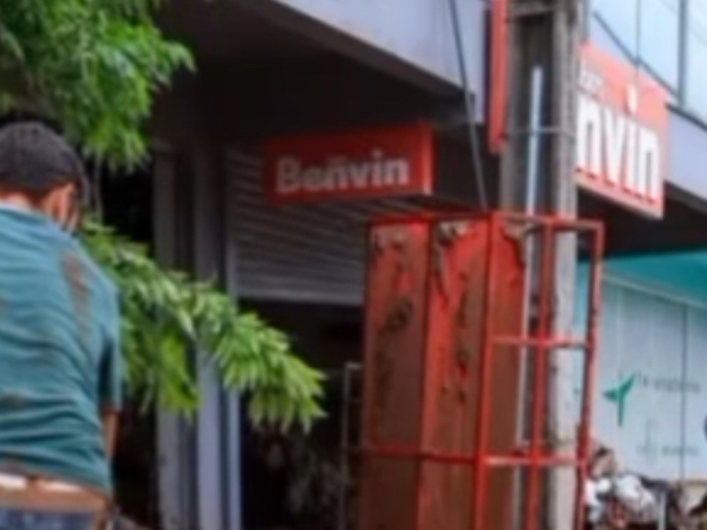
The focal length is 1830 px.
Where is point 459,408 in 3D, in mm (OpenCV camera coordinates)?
(533, 721, 9146)

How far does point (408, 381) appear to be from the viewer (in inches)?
362

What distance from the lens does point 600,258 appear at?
9350mm

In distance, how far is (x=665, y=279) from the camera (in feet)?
60.5

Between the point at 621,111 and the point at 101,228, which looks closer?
the point at 101,228

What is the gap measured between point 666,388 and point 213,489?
8727mm

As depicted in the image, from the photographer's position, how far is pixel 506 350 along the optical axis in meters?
9.33

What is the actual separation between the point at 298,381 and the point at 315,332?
7.80m

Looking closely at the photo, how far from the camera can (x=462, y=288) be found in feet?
30.1

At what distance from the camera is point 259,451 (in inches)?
491

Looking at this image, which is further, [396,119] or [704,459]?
[704,459]

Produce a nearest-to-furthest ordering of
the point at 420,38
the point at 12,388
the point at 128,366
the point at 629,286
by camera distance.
the point at 12,388 < the point at 128,366 < the point at 420,38 < the point at 629,286

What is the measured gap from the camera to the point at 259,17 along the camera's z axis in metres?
9.18

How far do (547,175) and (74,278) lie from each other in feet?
21.6

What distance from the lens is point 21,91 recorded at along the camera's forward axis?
574 cm

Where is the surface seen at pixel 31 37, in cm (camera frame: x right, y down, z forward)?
(-96, -68, 551)

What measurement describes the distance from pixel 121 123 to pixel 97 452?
2.58 m

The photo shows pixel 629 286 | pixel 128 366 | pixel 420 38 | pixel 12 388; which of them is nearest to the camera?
pixel 12 388

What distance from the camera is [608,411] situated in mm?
16542

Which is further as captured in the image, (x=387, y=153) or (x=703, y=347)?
(x=703, y=347)

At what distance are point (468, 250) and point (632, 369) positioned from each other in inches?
337

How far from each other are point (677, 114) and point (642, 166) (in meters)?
1.63

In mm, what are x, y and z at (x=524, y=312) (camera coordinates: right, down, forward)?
(877, 243, 9329)
